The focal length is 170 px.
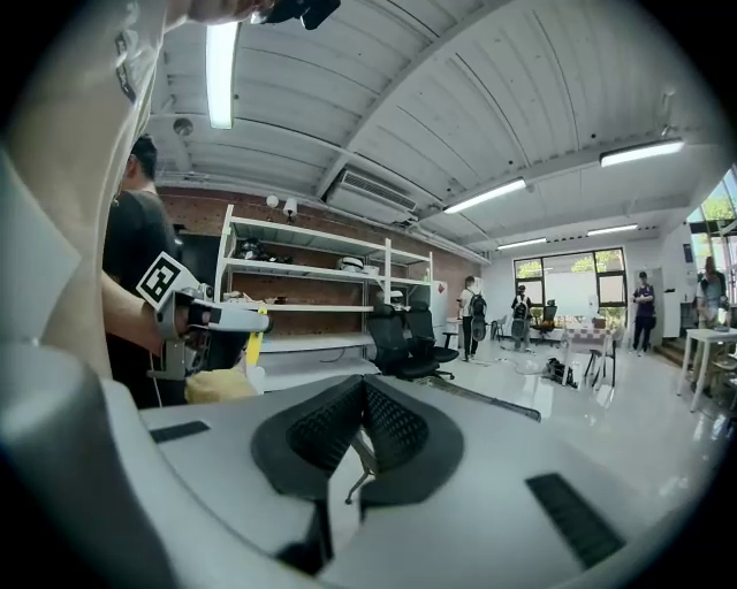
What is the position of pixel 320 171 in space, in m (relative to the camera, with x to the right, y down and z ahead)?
(-0.657, -1.731, 2.193)

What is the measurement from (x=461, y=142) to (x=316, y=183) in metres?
2.12

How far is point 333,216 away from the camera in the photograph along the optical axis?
271.7 cm

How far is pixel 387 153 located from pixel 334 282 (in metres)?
1.95

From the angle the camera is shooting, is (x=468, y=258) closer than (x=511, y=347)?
No

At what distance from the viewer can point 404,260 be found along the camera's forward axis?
10.144ft

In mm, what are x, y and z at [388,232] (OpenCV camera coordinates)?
(446, -1154, 3327)

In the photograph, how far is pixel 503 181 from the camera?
6.070 ft

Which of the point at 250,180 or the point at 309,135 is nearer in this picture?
the point at 309,135

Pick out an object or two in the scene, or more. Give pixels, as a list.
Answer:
- brush [253,347]

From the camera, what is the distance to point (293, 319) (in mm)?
2326

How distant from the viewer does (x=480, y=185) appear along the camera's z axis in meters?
2.15

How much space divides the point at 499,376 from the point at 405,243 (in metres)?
3.01

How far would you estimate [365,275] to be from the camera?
86.98 inches

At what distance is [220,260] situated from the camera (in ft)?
4.46

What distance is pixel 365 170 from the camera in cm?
218.5

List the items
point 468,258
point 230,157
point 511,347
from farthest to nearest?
point 468,258, point 511,347, point 230,157

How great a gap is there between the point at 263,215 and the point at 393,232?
2.37 metres
